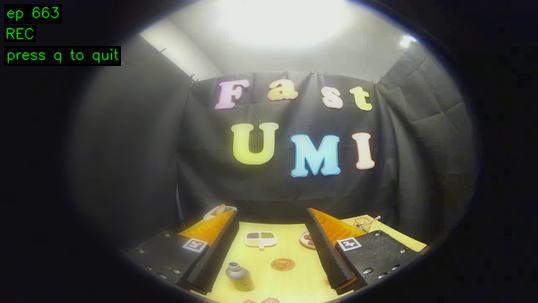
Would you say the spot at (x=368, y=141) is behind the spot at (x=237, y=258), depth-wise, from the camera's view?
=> yes
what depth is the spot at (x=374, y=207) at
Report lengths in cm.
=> 75.3 centimeters
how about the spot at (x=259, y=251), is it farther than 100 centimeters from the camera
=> no
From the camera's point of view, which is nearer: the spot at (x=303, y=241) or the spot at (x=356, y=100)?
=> the spot at (x=303, y=241)
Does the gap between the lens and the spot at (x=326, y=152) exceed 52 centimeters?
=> yes
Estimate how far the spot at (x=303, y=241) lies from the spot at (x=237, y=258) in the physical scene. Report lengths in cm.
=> 28.6 centimeters
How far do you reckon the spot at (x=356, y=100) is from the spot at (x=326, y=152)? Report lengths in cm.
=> 59.9 centimeters
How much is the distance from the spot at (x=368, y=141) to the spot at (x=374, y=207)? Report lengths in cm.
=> 56.9 centimeters
